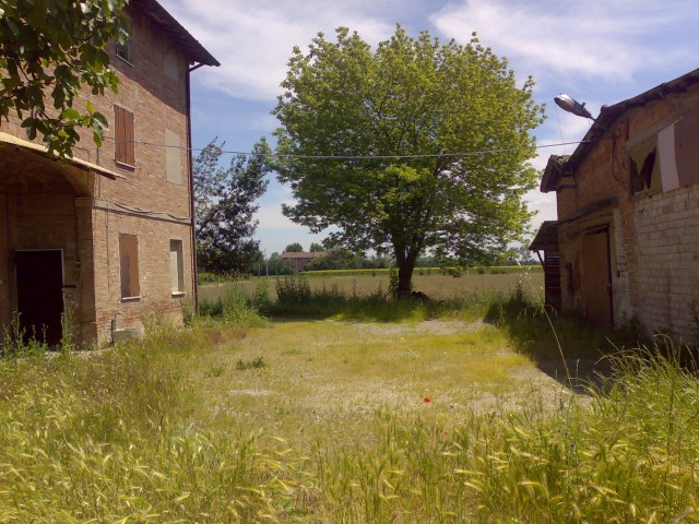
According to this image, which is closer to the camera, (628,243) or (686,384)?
(686,384)

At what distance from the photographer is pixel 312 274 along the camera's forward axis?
207ft

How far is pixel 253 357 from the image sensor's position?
11047mm

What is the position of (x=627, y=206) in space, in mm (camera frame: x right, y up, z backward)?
(5607, 1113, -11102)

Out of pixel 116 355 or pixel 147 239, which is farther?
pixel 147 239

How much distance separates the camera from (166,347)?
10.1m

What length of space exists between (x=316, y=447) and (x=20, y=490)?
1.77m

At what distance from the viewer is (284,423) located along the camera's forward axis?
232 inches

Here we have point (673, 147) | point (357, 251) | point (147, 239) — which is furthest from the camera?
point (357, 251)

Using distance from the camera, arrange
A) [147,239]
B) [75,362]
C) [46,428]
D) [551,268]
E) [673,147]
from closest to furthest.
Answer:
[46,428]
[75,362]
[673,147]
[147,239]
[551,268]

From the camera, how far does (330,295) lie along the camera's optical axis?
2222 centimetres

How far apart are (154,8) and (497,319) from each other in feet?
42.0

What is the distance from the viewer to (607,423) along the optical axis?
11.5 ft

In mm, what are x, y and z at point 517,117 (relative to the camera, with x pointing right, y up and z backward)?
(6540, 5646, -21469)

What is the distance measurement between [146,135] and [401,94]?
9934 millimetres

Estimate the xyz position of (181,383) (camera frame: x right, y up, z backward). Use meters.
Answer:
(-2.09, -1.52, -6.86)

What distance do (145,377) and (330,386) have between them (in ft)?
9.53

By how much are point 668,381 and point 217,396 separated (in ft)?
17.9

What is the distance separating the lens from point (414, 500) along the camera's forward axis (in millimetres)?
3199

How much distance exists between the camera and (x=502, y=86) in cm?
2131

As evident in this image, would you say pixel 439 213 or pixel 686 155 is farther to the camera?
pixel 439 213

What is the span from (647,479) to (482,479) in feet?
2.84

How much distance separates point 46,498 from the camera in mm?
3045
